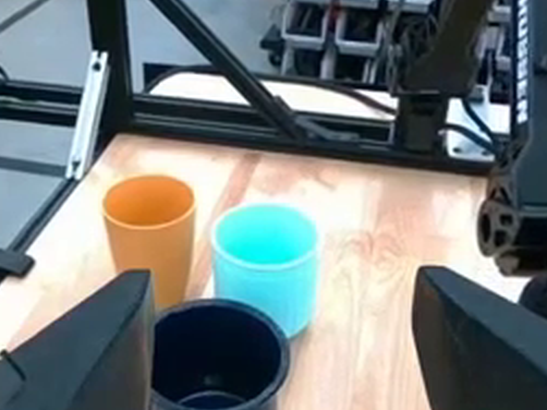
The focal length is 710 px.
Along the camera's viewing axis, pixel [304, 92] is 93.6 cm out.
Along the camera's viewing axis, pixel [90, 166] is 79.4 cm out.
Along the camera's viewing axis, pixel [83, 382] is 6.9 cm out.
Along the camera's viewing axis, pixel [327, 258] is 67.2 cm out.
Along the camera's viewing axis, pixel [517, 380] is 7.8 cm out.
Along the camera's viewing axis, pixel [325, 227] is 71.4 cm out.
